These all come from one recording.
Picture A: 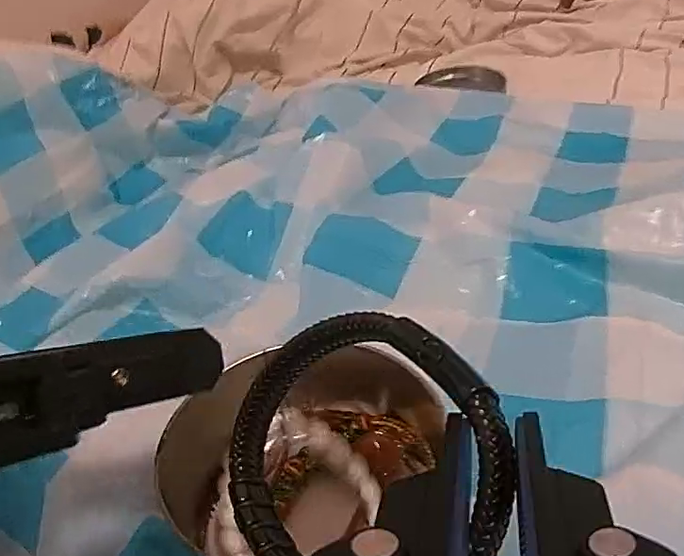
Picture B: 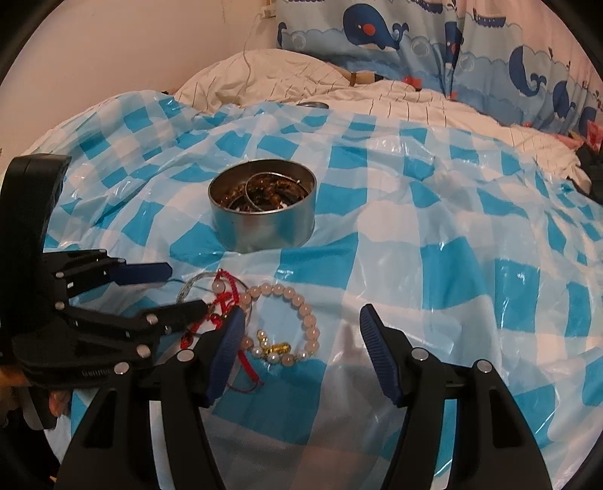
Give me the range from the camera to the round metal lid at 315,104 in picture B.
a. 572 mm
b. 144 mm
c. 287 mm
a. 572 mm

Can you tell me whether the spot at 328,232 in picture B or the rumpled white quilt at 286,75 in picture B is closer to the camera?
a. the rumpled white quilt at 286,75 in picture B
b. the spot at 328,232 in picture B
b. the spot at 328,232 in picture B

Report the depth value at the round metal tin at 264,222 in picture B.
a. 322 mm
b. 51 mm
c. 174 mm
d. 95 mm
c. 174 mm

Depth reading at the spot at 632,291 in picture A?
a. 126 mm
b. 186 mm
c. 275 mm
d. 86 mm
c. 275 mm

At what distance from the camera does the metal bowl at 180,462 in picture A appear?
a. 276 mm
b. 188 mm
b. 188 mm

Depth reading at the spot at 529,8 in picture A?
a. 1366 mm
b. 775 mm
b. 775 mm

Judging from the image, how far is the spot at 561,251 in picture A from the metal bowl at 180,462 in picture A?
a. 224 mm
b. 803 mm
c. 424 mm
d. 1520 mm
a. 224 mm

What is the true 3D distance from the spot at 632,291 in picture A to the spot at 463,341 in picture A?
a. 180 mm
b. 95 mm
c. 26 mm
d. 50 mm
b. 95 mm

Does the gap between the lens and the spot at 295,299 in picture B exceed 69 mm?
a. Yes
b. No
a. Yes

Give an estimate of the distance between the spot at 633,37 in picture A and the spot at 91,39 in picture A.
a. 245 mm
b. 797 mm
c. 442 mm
b. 797 mm

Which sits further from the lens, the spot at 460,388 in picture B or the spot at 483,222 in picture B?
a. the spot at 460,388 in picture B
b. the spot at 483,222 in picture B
b. the spot at 483,222 in picture B

